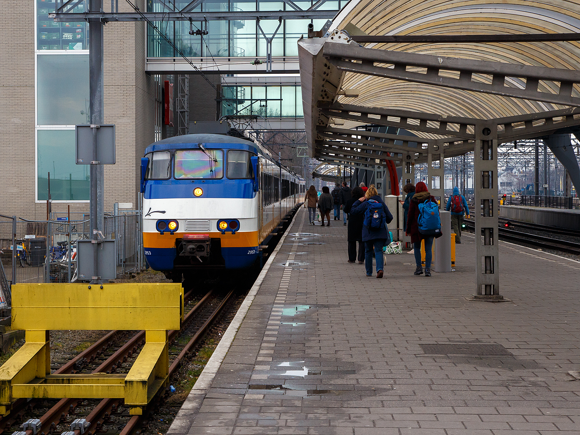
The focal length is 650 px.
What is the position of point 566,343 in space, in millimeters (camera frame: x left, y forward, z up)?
(-2992, 6980, -1359)

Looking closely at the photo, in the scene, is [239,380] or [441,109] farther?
[441,109]

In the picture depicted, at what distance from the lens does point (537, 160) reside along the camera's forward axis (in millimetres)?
50645

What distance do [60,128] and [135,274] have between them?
1064 centimetres

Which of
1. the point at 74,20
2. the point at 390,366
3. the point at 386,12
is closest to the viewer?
the point at 390,366

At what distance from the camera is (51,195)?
951 inches

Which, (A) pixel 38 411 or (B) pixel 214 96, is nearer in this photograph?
(A) pixel 38 411

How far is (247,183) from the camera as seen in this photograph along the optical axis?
39.7ft

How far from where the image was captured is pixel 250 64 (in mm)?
26365

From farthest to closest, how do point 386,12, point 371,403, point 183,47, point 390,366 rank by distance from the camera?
point 183,47 → point 386,12 → point 390,366 → point 371,403

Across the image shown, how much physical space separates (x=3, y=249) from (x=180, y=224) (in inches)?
341

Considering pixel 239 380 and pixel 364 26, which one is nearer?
pixel 239 380

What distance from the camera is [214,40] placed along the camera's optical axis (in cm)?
2799

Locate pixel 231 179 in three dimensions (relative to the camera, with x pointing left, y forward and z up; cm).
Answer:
(108, 1204, 70)

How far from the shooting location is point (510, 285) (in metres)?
11.3

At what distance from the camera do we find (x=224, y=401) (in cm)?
513

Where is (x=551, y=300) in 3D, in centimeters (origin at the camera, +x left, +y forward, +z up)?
(-395, 972, -125)

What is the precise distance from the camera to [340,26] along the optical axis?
286 inches

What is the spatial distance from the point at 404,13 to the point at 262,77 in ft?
108

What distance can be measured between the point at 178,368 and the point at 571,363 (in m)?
4.09

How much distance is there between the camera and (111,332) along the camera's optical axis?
30.2 ft

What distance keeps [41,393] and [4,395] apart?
1.03 feet

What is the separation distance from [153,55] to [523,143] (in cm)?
3676
